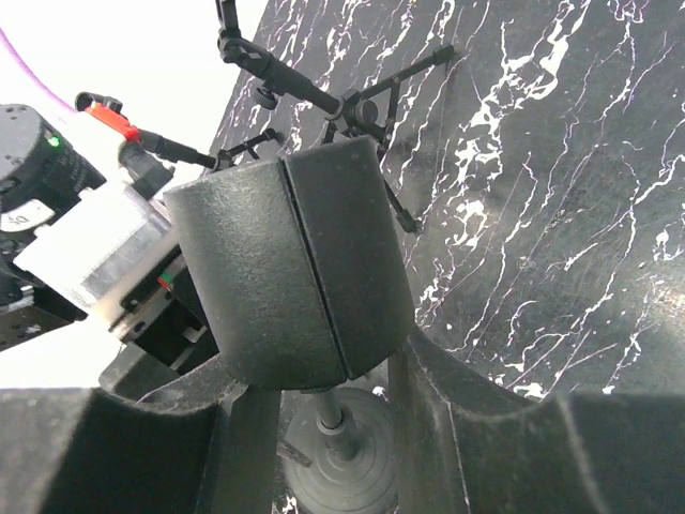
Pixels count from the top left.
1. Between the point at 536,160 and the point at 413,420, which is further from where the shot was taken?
the point at 536,160
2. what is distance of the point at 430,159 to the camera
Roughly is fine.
It's 0.40 metres away.
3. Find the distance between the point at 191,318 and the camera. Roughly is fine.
0.22 metres.
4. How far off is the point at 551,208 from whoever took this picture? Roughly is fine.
Depth: 0.32 metres.
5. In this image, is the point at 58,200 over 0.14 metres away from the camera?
yes
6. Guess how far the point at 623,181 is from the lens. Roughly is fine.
Roughly 0.29 metres from the viewpoint.
